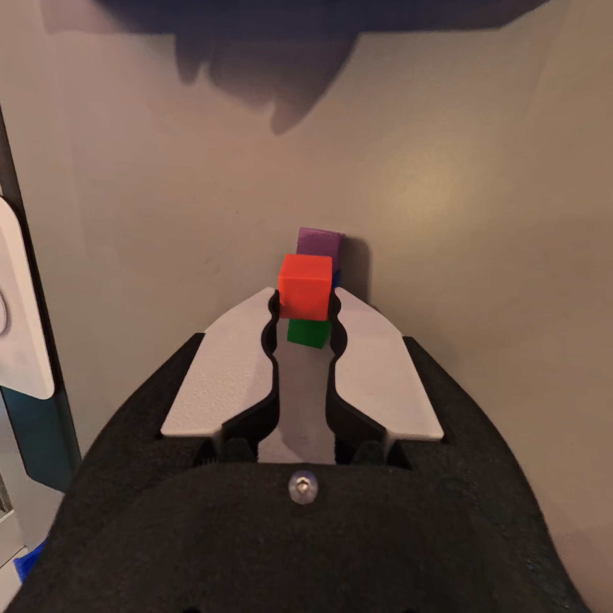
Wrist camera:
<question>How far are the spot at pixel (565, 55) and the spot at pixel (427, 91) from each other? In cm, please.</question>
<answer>The distance separating the spot at pixel (565, 55) and the spot at pixel (427, 91) is roughly 6.1 cm.</answer>
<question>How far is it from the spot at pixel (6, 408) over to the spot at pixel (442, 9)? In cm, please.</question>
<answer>The straight-line distance between the spot at pixel (6, 408) and the spot at pixel (442, 9) is 58.0 cm.</answer>
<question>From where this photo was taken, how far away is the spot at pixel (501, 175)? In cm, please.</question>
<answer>Along the camera's viewing axis, the spot at pixel (501, 175) is 14.1 cm out.</answer>
